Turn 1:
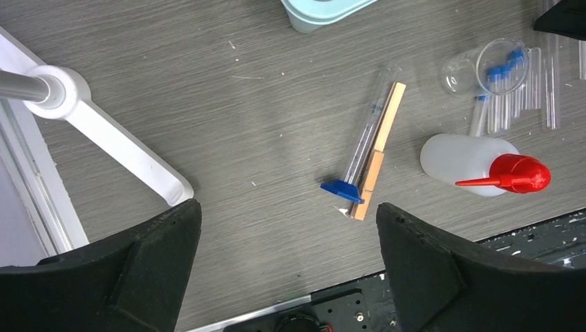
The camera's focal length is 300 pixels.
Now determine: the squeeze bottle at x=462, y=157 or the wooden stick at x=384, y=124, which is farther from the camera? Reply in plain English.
The wooden stick.
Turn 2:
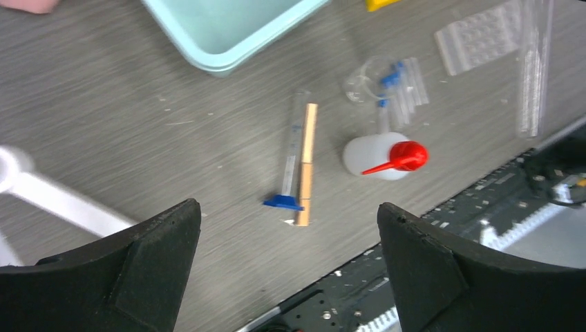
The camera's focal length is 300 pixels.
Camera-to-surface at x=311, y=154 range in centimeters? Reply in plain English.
Depth: 44.1 cm.
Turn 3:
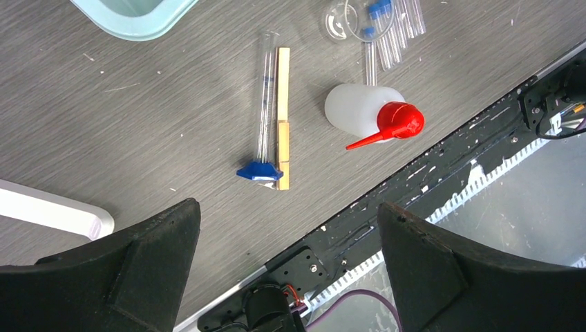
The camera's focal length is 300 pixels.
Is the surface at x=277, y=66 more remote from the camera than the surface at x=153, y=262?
Yes
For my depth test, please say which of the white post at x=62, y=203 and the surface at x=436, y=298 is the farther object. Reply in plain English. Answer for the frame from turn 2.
Probably the white post at x=62, y=203.
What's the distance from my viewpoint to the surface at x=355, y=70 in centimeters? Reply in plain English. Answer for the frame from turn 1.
Close to 36.1 cm.
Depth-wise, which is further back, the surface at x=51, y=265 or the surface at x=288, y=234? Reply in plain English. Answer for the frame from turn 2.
The surface at x=288, y=234 is more distant.
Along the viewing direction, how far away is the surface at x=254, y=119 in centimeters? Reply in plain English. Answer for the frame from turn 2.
I'd say 42.2 cm.
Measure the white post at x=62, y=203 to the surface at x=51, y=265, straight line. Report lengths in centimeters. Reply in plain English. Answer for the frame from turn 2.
Somewhere around 36.5 cm.
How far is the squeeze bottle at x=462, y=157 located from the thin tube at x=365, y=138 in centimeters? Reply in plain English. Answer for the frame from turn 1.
approx 11.2 cm
